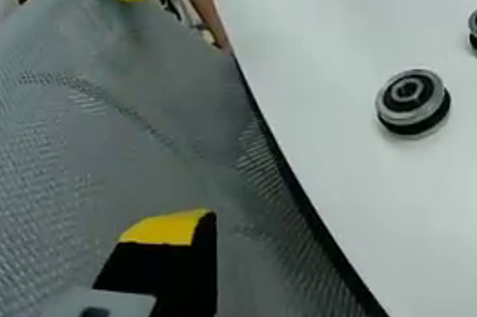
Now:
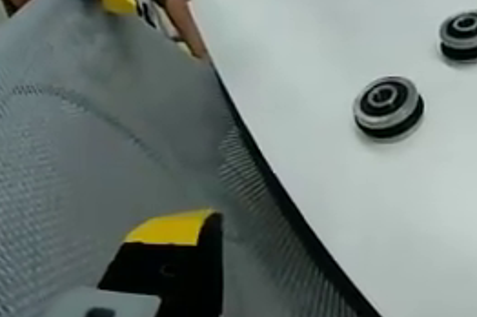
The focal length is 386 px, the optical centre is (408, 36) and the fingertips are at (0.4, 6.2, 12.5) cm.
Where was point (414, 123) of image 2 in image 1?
[440, 119]
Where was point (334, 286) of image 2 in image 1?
[347, 286]
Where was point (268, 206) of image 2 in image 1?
[286, 201]
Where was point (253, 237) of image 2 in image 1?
[270, 233]
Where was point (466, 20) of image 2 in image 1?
out of view
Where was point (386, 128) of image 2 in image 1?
[410, 124]
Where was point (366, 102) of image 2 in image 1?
[390, 97]
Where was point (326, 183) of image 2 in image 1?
[346, 179]
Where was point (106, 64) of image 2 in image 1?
[122, 53]
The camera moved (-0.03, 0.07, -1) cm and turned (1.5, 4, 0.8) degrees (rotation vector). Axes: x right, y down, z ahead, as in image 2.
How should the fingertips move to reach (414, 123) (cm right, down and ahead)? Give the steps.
In image 1: (440, 119)
Lens distortion: small
Corrected for the turn = (440, 119) rotated by (-1.5, -4, -0.8) degrees = (414, 129)
Parallax in y = 129 - 123 = 6 px, too small to triangulate
Estimated depth ≈ 23.4 cm
Right of the camera = (x - centre x) · depth / focal length = (414 - 408) · 23.4 / 386 = 0.4 cm
Down from the camera = (y - centre y) · depth / focal length = (123 - 36) · 23.4 / 386 = 5.3 cm
Offset = (right, down, depth) - fingertips = (0.4, 5.3, 23.4) - (0.4, 6.2, 12.5) = (0.0, -0.9, 10.9) cm
Is that point where the fingertips would close? no
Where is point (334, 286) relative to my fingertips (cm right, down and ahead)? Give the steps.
In image 1: (347, 286)
Lens distortion: too large to triangulate
Estimated depth ≈ 17.4 cm
Right of the camera ≈ -4.0 cm
Down from the camera ≈ 13.5 cm
Offset = (right, down, depth) - fingertips = (-4.0, 13.5, 17.4) - (0.4, 6.2, 12.5) = (-4.4, 7.3, 4.9) cm
Is that point where the fingertips would close? no
